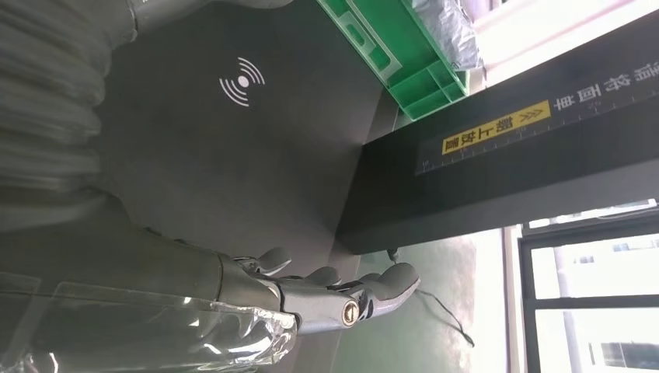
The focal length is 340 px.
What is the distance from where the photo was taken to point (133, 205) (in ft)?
0.69

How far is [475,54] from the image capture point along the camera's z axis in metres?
0.48

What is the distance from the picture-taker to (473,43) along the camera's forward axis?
0.47m

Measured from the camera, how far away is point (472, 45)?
0.47 meters

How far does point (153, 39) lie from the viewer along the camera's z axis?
25.6 cm

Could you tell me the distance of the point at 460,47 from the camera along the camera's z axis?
0.48 m

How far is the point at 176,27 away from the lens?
0.27 metres
